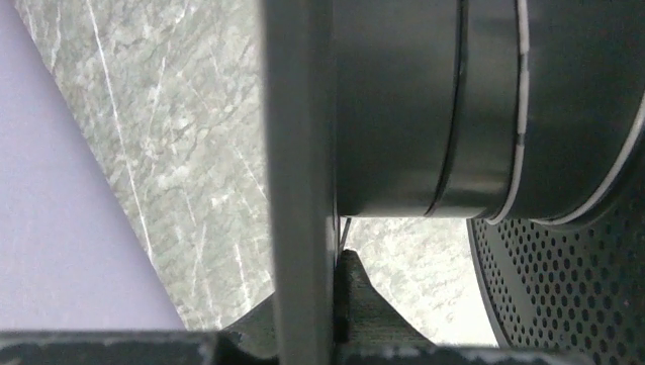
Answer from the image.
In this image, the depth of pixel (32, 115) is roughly 0.493m.
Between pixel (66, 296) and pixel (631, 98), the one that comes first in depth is pixel (631, 98).
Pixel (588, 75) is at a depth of 0.086m.
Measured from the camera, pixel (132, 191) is 0.479m away.
